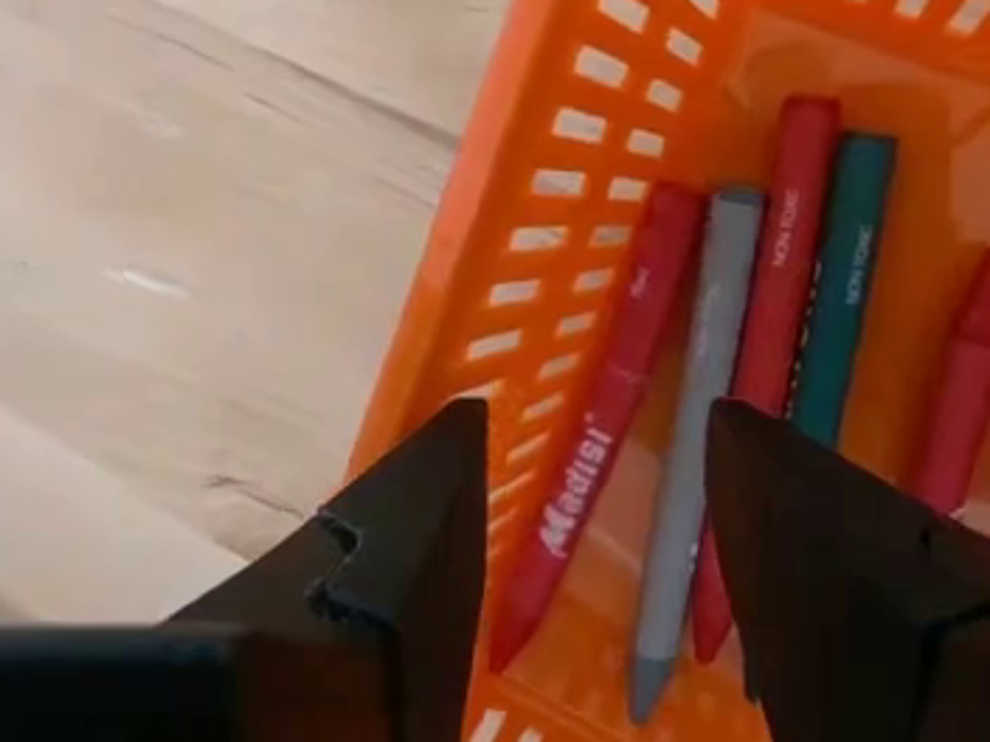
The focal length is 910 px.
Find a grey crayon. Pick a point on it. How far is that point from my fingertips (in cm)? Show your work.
Where the fingertips would meet: at (612, 435), depth: about 10.9 cm
Grey crayon: at (738, 203), depth: about 13.4 cm
Ahead = object depth - fingertip depth = 13.4 - 10.9 = 2.5 cm
Right of the fingertips: about 2.1 cm
Down from the fingertips: about -3.0 cm
Straight-line distance = sqrt(ahead^2 + right^2 + down^2) = sqrt(2.5^2 + 2.1^2 + (-3.0)^2) = 4.4 cm
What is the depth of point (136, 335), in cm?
18.0
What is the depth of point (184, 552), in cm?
18.2
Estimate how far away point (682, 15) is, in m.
0.118
